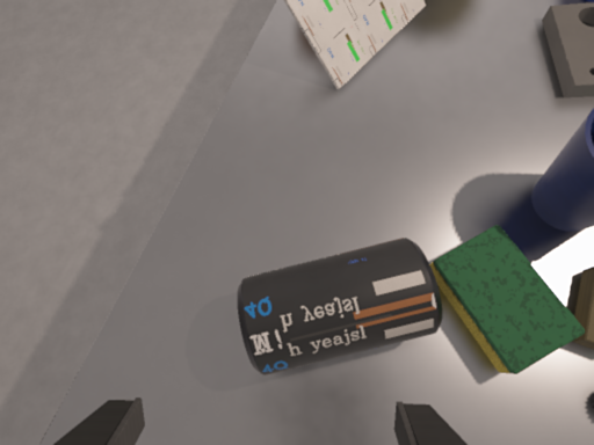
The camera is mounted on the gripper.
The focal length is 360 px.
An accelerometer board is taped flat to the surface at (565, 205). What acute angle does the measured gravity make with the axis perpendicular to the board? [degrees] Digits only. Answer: 83
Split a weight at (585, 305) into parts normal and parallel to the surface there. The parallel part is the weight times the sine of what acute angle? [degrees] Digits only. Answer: 89
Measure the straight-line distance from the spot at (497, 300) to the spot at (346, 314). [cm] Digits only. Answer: 11.1
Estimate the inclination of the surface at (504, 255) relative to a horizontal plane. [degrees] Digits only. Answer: 0
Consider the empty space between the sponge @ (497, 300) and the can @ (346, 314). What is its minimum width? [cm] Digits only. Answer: 1.5
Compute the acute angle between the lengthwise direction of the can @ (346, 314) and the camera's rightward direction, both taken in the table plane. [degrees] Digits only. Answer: 13
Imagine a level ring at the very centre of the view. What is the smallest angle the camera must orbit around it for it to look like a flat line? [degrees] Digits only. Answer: 69
